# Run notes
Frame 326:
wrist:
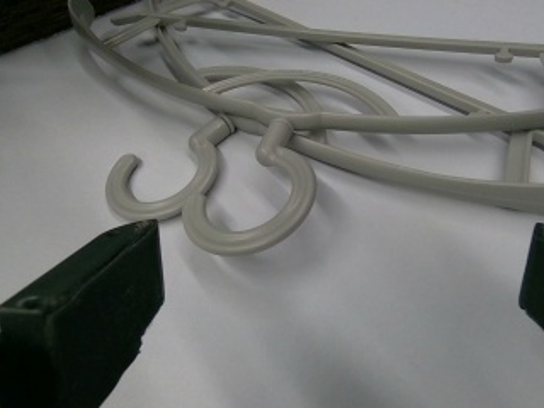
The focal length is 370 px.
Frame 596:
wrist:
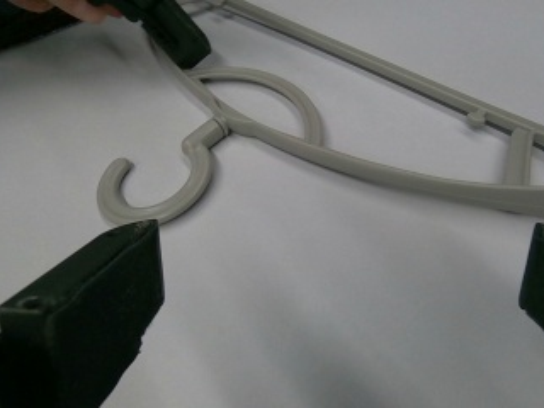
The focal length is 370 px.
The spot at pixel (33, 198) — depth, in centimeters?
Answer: about 22.3 cm
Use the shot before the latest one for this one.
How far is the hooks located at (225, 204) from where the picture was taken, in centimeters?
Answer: about 20.2 cm
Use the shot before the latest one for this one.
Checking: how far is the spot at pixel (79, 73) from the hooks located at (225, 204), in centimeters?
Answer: about 18.8 cm
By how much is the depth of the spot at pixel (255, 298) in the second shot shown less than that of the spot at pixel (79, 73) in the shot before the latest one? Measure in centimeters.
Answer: 13.5 cm
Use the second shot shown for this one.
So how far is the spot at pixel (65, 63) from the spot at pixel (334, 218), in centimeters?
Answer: about 26.0 cm
